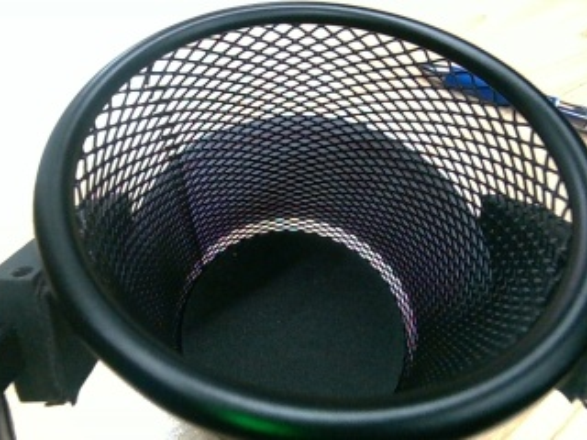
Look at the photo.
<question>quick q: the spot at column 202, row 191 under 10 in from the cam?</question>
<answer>Yes.</answer>
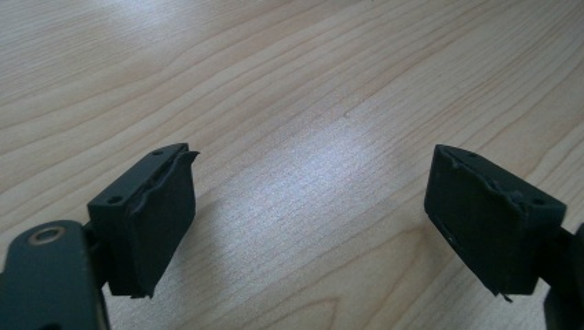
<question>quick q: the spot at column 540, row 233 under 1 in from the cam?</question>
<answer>No.</answer>
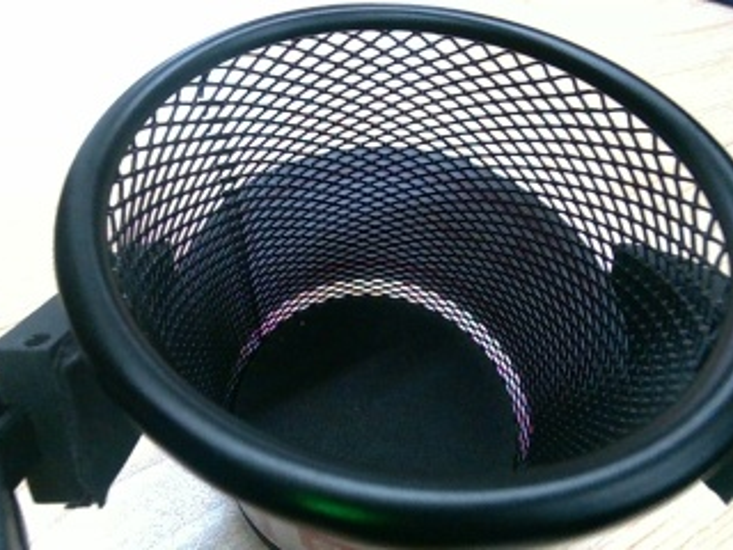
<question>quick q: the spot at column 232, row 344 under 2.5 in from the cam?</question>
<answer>No.</answer>
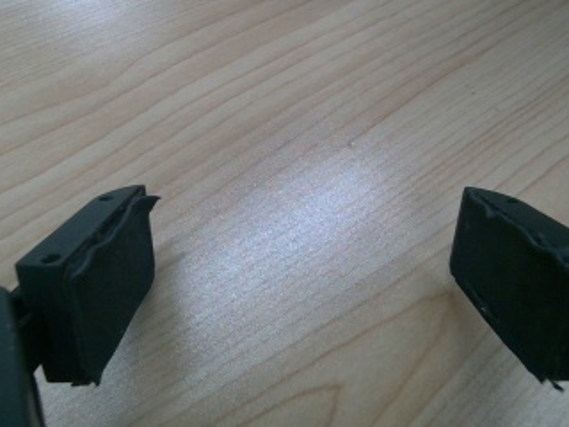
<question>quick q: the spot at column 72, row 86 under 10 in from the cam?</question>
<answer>Yes.</answer>
